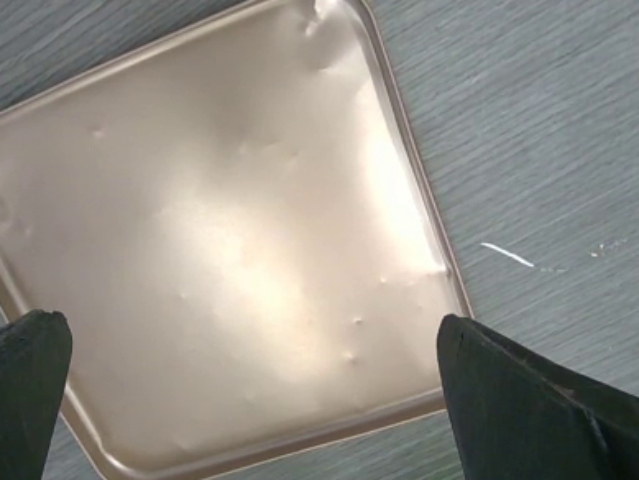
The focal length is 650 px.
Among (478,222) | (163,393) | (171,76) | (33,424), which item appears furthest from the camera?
(163,393)

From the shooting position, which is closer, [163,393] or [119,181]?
[119,181]

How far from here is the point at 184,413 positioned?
29.6 centimetres

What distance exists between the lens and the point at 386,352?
0.938 ft

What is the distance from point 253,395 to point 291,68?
14.5 cm

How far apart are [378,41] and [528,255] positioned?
0.106m

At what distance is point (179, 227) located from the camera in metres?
0.266

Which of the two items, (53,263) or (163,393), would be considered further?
(163,393)

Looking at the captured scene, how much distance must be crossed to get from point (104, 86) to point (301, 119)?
0.257 feet

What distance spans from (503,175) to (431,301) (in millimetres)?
60

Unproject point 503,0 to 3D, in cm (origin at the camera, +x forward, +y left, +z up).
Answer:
(23.9, -6.6, 8.6)

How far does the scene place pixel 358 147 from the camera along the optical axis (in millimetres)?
256

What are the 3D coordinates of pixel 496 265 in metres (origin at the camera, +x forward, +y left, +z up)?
(0.273, -0.073, -0.011)

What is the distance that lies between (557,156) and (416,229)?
0.198 ft

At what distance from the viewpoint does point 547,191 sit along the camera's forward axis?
10.34 inches

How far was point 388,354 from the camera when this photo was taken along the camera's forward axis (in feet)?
0.938

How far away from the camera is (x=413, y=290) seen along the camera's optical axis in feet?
0.906

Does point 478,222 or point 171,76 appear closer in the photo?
point 171,76

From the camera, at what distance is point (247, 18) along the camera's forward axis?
0.786 feet

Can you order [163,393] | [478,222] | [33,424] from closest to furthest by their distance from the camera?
[33,424] → [478,222] → [163,393]

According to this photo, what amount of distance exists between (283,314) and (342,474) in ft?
0.290

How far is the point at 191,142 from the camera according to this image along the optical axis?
255mm

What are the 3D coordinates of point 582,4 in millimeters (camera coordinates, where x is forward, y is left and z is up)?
(240, -94, 85)
